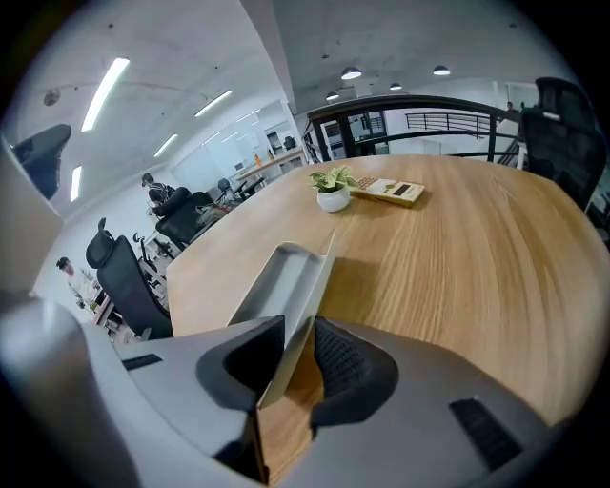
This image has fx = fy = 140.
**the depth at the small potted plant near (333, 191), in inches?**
Roughly 9.5 inches.

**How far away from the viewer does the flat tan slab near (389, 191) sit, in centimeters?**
Estimated at 23.9 centimeters.

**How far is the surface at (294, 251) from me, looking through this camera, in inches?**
Depth: 8.1 inches.

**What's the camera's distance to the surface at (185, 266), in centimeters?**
Somewhere near 35.0 centimeters.

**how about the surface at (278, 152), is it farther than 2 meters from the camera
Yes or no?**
yes

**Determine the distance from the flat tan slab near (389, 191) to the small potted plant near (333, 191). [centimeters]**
11.1 centimeters

